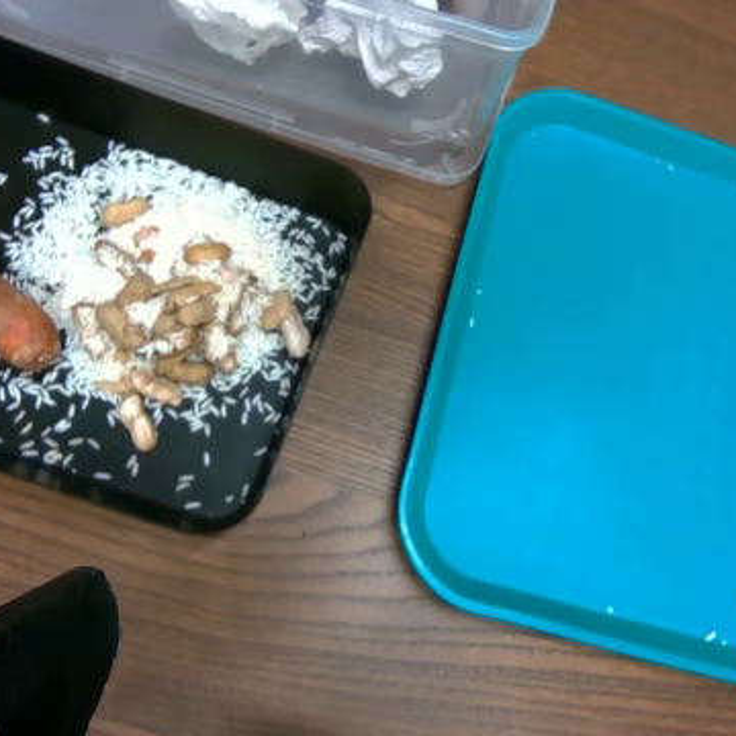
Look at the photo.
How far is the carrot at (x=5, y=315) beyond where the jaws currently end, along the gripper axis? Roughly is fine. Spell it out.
nineteen centimetres
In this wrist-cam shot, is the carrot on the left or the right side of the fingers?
left
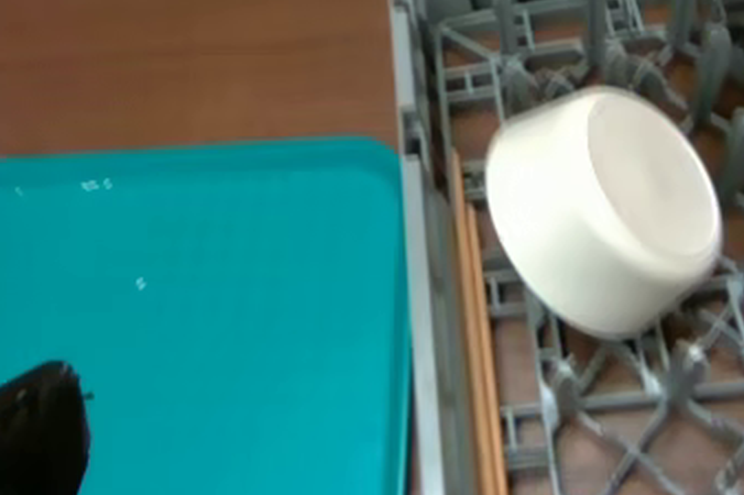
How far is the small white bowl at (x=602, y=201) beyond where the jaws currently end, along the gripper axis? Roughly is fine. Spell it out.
nineteen centimetres
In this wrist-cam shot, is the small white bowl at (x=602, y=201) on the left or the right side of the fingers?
right
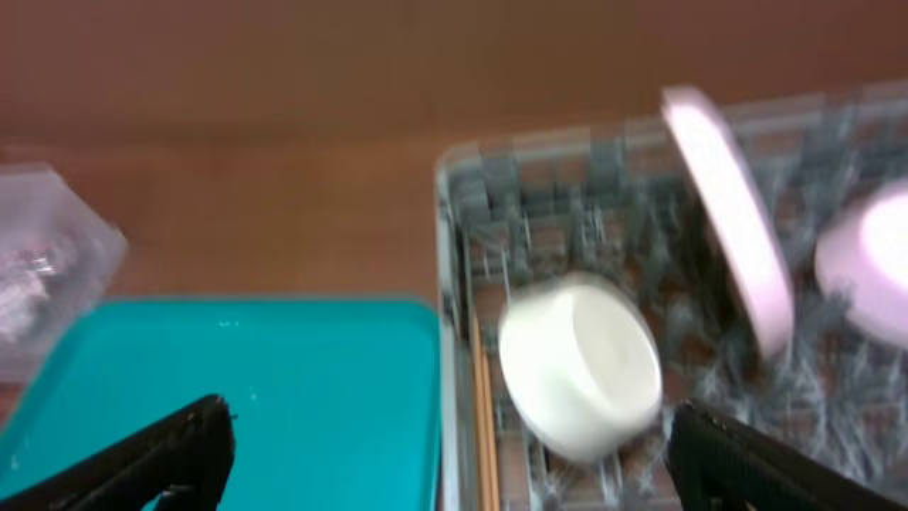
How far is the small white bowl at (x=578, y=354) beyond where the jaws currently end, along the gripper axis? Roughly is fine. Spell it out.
fifteen centimetres
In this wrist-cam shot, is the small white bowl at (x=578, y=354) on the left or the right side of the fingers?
right
